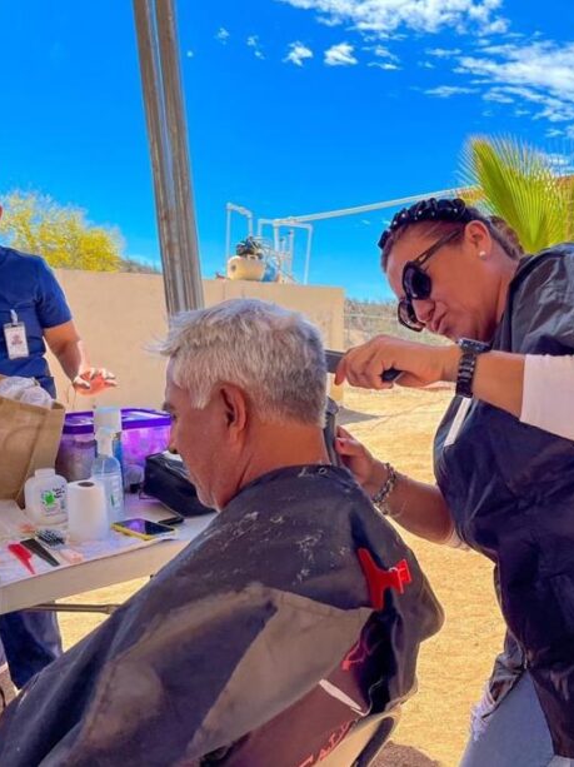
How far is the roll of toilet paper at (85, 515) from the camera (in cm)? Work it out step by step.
Opposite edges: (88, 479), (88, 542)
Real size parallel to the image plane ~ 15.8 cm
Size in the image = 542 - 479 = 63 px
Focal length ~ 720 px
Depth = focal length * real size / size in the image = 720 * 15.8 / 63 = 180.6 cm
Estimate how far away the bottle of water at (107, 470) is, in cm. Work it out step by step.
Opposite edges: (103, 429), (112, 523)
Real size parallel to the image plane ~ 26.6 cm
Size in the image = sqrt((112 - 103)**2 + (523 - 429)**2) = 94 px
Depth = focal length * real size / size in the image = 720 * 26.6 / 94 = 203.7 cm
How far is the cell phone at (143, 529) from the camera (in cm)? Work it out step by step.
Opposite edges: (113, 522), (171, 536)
Real size parallel to the image plane ~ 15.8 cm
Size in the image = sqrt((171 - 113)**2 + (536 - 522)**2) = 60 px
Depth = focal length * real size / size in the image = 720 * 15.8 / 60 = 189.6 cm
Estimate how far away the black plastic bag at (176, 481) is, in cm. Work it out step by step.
Opposite edges: (149, 455), (189, 517)
Real size parallel to the image plane ~ 22.2 cm
Size in the image = sqrt((189 - 149)**2 + (517 - 455)**2) = 74 px
Depth = focal length * real size / size in the image = 720 * 22.2 / 74 = 216.0 cm
